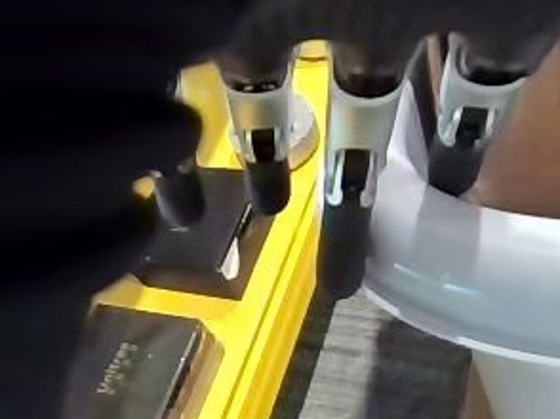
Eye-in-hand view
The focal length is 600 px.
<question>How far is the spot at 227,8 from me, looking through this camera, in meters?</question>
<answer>0.064 m</answer>
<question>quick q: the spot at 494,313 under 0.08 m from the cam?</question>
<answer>No</answer>
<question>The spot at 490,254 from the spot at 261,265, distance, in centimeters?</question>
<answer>32.6 cm</answer>
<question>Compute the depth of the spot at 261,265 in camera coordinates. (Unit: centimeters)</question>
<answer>47.6 cm</answer>
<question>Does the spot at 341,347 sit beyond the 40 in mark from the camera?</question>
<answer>No</answer>
